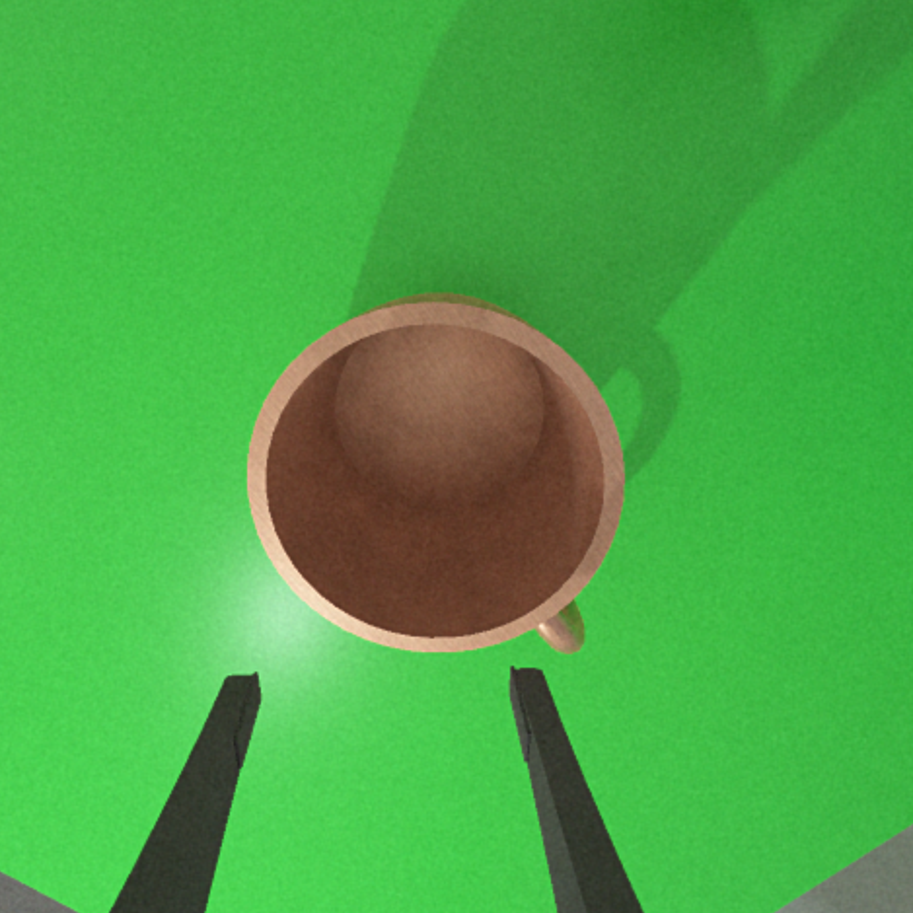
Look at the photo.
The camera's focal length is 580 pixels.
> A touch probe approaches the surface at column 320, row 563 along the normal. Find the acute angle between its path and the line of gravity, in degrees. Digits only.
90
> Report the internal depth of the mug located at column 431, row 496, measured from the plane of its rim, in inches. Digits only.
3.3
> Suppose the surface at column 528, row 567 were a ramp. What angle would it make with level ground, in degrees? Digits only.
89
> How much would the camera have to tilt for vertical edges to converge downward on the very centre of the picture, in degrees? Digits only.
19
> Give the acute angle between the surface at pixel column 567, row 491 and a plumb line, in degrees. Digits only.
1
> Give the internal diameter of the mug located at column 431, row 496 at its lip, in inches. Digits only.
3.5
